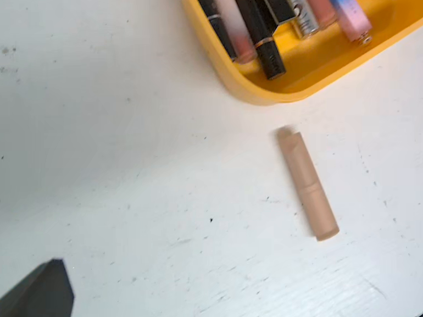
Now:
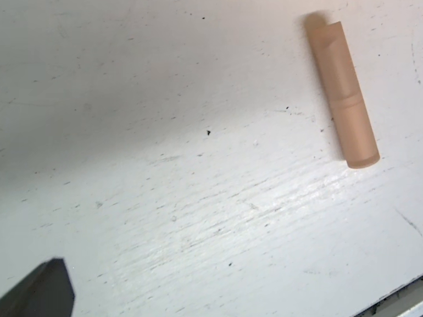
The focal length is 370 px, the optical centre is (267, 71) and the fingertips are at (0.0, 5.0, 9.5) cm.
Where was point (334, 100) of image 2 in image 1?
[301, 189]
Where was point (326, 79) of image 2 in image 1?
[294, 174]
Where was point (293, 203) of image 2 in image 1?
[277, 273]
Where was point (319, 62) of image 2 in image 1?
[288, 162]
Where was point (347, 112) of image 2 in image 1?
[311, 196]
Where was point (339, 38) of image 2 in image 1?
[300, 143]
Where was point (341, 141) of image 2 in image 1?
[310, 220]
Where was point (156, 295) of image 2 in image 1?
out of view
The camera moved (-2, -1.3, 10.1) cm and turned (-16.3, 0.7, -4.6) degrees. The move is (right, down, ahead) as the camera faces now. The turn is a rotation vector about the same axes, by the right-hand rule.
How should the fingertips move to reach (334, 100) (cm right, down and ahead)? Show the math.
Match in image 1: (301, 189)
Lens distortion: small
Without the rotation = (301, 189) rotated by (16.3, -0.7, 4.6) degrees = (290, 82)
Parallax in x = 290 - 334 = -44 px
Pixels from centre = 290 - 267 = 23 px
Depth = (focal length × move right - pixels from centre × move ahead) / parallax = (370 × (-2) - 23 × 10.1) / (-44) = (-740 - 232.3) / (-44) = -972.3 / (-44) = 22.1 cm
Right of the camera = (x - centre x) × depth / focal length = (334 - 267) × 22.1 / 370 = 4.0 cm
Down from the camera = (y - centre y) × depth / focal length = (100 - 71) × 22.1 / 370 = 1.7 cm
Offset = (right, down, depth) - fingertips = (4.0, 1.7, 22.1) - (0.0, 5.0, 9.5) = (4.0, -3.3, 12.6) cm
Is that point where the fingertips would close? no
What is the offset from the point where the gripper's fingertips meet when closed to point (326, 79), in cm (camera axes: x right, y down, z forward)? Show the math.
Match in image 1: (294, 174)
Lens distortion: small
Without the rotation = (294, 174) rotated by (16.3, -0.7, 4.6) degrees = (285, 68)
Parallax in x = 285 - 326 = -41 px
Pixels from centre = 285 - 267 = 18 px
Depth = (focal length × move right - pixels from centre × move ahead) / parallax = (370 × (-2) - 18 × 10.1) / (-41) = (-740 - 181.8) / (-41) = -921.8 / (-41) = 22.5 cm
Right of the camera = (x - centre x) × depth / focal length = (326 - 267) × 22.5 / 370 = 3.6 cm
Down from the camera = (y - centre y) × depth / focal length = (79 - 71) × 22.5 / 370 = 0.5 cm
Offset = (right, down, depth) - fingertips = (3.6, 0.5, 22.5) - (0.0, 5.0, 9.5) = (3.6, -4.5, 13.0) cm
Is that point where the fingertips would close? no
